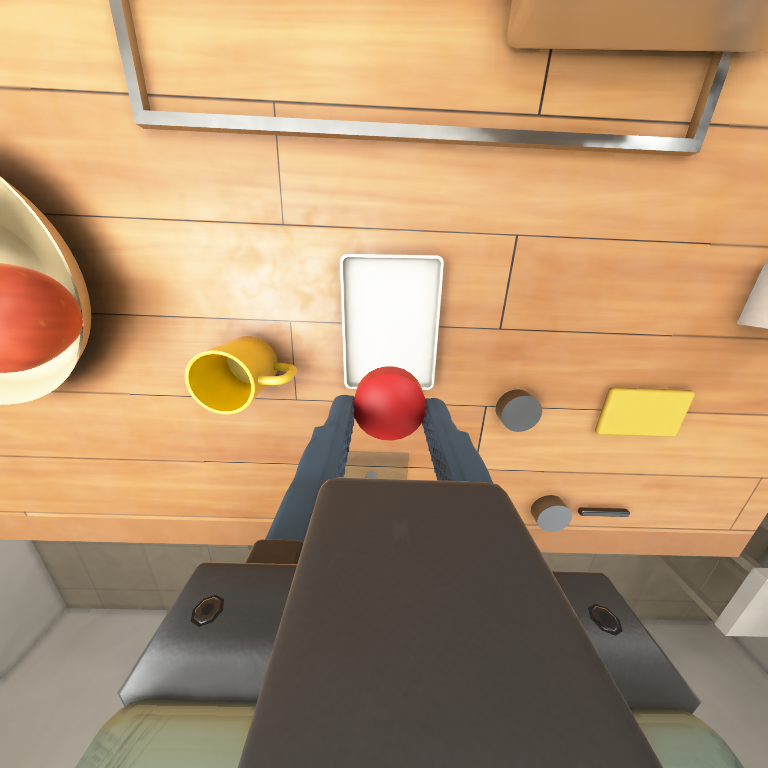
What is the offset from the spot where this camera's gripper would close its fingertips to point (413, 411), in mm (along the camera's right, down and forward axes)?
(13, 0, -14)

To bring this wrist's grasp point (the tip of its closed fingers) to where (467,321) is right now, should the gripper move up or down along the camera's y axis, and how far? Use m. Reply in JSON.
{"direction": "up", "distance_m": 0.103}

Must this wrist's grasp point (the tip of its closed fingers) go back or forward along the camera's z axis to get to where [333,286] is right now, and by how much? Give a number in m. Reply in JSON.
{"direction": "forward", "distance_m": 0.224}

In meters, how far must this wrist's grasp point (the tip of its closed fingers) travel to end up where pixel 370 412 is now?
0.02

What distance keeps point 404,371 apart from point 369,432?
39mm

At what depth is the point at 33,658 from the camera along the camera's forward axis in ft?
5.66

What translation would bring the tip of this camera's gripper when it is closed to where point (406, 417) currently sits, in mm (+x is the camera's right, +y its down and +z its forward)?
(9, 3, -13)

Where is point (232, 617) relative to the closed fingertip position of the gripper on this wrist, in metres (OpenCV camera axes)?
(-0.028, 0.023, -0.120)

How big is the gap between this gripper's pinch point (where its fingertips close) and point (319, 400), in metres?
0.30

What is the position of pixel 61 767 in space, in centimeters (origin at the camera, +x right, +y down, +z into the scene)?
(-150.0, 178.4, 135.9)

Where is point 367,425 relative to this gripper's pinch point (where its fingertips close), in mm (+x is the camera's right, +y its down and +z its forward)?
(-12, 7, -11)

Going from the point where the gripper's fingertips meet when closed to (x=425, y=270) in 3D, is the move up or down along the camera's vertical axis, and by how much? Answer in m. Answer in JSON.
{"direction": "up", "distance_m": 0.163}

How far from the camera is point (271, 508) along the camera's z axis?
528 mm

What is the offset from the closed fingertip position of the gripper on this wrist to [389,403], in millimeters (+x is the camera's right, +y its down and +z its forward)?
(0, -5, -17)

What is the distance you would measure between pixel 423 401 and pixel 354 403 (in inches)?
1.46

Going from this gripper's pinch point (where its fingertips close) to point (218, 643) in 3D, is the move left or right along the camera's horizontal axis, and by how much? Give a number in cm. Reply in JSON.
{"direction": "left", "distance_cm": 2.8}

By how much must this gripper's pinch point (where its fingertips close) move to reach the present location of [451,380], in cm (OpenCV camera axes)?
(9.9, -2.0, 27.3)

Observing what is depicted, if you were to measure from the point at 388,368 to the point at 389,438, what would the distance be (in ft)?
0.13

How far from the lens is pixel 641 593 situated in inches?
77.09

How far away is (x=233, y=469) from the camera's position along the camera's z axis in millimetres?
497
